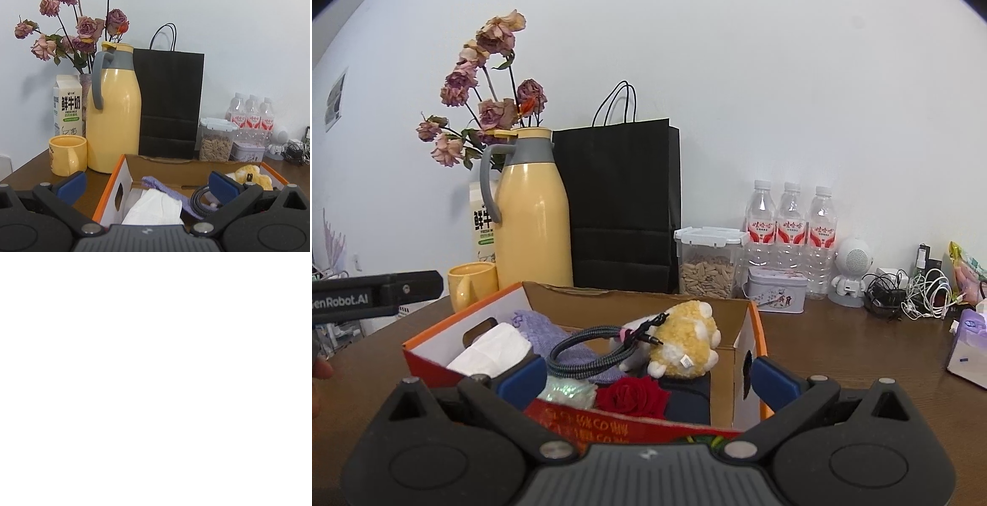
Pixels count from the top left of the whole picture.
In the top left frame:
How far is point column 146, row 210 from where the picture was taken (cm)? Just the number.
25.0
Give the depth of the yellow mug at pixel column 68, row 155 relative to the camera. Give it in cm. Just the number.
37.3
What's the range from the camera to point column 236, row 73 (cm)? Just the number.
64.1
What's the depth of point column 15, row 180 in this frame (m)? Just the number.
0.340
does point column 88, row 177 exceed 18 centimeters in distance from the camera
yes
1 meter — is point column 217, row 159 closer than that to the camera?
yes
